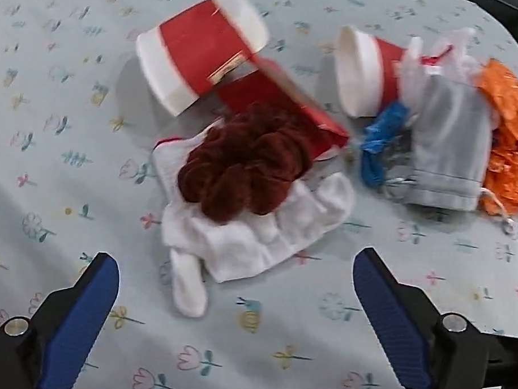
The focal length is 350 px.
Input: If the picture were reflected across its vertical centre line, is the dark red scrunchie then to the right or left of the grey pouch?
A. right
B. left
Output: A
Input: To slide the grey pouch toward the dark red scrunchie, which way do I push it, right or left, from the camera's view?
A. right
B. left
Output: B
